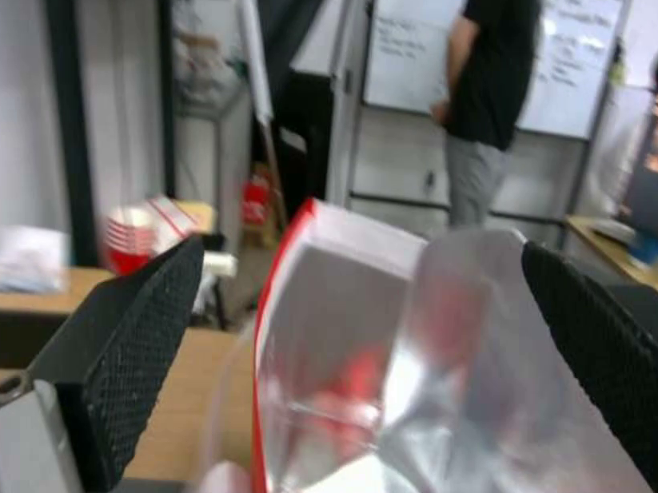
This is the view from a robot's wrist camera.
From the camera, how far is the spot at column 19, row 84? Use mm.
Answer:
694 mm.
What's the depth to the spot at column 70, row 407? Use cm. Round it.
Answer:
7 cm.
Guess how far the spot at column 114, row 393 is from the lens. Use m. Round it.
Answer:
0.07 m.
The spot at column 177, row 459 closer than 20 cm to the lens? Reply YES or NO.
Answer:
NO.
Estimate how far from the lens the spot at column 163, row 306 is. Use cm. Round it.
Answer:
9 cm.
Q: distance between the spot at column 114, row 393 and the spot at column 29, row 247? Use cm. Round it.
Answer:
71 cm.
